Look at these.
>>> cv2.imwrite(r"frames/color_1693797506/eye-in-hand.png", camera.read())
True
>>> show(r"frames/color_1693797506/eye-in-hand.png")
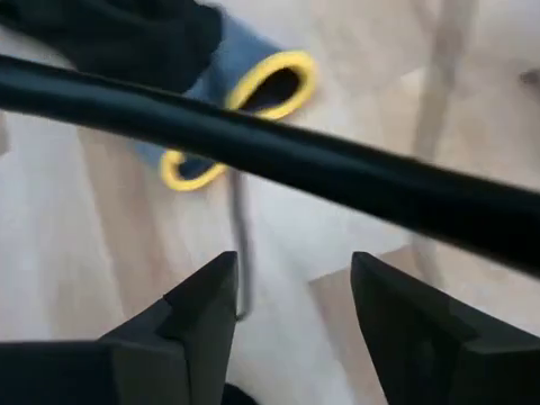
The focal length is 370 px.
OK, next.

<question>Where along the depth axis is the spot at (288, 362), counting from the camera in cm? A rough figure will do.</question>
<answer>15</answer>
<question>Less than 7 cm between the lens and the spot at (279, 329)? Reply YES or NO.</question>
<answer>NO</answer>
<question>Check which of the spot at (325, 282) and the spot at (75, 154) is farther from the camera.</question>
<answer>spot at (75, 154)</answer>
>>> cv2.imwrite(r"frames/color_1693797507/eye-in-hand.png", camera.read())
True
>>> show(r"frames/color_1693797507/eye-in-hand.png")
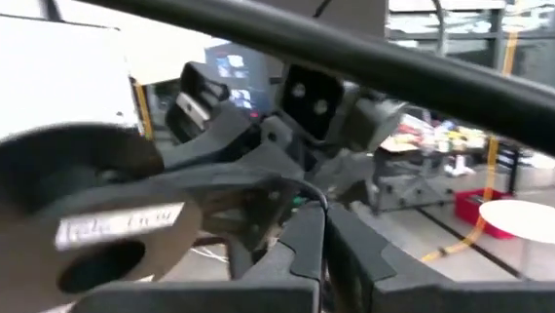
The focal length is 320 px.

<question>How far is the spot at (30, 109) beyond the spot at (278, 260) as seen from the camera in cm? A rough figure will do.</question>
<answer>221</answer>
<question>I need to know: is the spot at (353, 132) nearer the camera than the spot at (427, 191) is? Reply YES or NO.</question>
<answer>YES</answer>
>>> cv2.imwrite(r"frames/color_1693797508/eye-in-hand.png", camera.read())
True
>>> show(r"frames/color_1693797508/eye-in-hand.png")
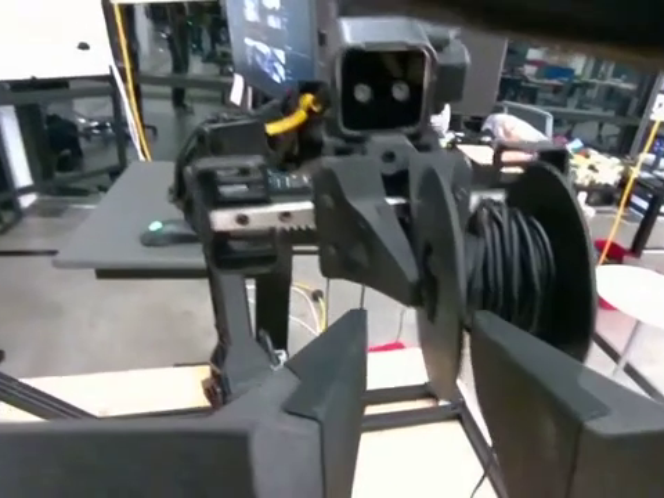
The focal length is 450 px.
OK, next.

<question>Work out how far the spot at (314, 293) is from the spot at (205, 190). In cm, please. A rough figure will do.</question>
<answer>221</answer>
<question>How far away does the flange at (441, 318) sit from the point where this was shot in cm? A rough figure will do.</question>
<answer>14</answer>
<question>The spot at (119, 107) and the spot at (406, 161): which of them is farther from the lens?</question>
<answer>spot at (119, 107)</answer>
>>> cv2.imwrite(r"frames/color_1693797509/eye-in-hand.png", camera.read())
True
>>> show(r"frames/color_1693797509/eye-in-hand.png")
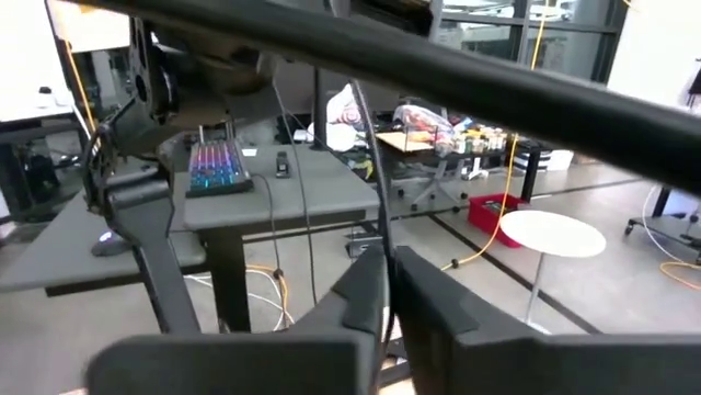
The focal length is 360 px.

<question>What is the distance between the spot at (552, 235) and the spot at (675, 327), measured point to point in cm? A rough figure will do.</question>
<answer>117</answer>
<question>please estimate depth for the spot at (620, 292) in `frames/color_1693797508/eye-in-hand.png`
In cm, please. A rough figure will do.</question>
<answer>144</answer>
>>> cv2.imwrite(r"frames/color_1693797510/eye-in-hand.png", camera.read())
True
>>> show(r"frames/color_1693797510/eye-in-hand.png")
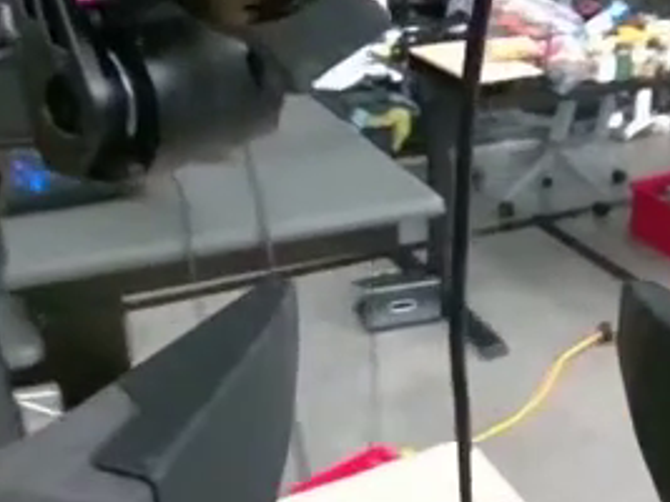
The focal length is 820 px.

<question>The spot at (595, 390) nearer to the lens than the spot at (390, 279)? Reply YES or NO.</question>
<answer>YES</answer>
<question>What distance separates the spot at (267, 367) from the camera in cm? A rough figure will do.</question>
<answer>9</answer>
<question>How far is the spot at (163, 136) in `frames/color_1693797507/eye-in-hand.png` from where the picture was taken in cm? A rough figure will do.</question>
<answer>330</answer>
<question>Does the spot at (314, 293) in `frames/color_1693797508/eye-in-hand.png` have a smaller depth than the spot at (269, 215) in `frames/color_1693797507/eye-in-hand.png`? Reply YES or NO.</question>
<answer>NO</answer>
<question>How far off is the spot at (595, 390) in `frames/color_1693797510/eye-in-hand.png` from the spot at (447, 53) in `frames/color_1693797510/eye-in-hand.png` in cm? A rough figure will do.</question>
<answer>103</answer>
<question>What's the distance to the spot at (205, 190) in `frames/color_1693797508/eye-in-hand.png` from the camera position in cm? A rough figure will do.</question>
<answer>23</answer>
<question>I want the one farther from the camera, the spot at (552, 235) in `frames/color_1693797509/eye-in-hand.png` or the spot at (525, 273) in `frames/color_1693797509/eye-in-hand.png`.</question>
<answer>spot at (525, 273) in `frames/color_1693797509/eye-in-hand.png`</answer>
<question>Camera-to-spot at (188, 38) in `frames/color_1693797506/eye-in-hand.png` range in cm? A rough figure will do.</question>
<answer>16</answer>
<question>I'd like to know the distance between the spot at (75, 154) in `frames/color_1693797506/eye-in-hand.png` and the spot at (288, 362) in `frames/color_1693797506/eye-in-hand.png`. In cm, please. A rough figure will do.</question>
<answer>15</answer>
